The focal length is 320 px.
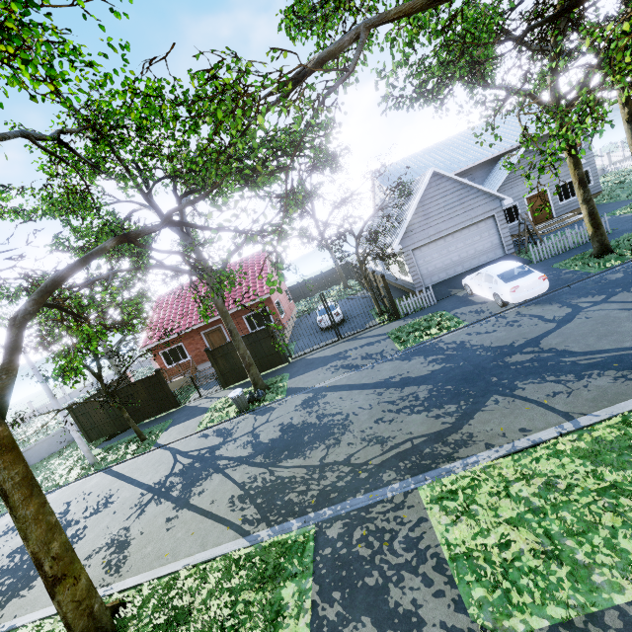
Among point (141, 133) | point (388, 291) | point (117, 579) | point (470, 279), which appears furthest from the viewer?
point (388, 291)

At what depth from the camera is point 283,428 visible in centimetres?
1130

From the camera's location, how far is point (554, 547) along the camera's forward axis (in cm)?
445

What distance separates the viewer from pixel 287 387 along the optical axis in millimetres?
14758

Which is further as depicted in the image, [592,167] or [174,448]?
[592,167]

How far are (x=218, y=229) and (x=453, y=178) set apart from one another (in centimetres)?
1463

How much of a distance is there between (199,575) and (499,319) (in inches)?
491

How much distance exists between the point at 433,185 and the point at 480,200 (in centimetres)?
285

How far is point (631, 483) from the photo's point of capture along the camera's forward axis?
489 cm

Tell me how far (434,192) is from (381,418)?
546 inches

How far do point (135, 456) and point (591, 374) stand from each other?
17203 mm

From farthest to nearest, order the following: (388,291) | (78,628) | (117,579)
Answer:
1. (388,291)
2. (117,579)
3. (78,628)

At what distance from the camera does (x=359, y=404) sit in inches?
420

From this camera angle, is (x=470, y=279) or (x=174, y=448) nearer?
(x=174, y=448)

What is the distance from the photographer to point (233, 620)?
17.8 feet

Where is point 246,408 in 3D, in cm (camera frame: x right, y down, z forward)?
(-315, 417, 1428)

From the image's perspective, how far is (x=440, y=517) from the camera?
5.68 metres

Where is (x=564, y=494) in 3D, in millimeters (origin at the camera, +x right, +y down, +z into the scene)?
(4028, 2891, 5125)

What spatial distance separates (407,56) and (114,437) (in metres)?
22.1

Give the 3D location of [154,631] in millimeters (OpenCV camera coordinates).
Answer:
(-2936, 5737, 5746)

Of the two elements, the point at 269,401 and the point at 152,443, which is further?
the point at 152,443

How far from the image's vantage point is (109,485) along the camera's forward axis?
1284 cm

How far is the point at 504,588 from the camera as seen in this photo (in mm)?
4297
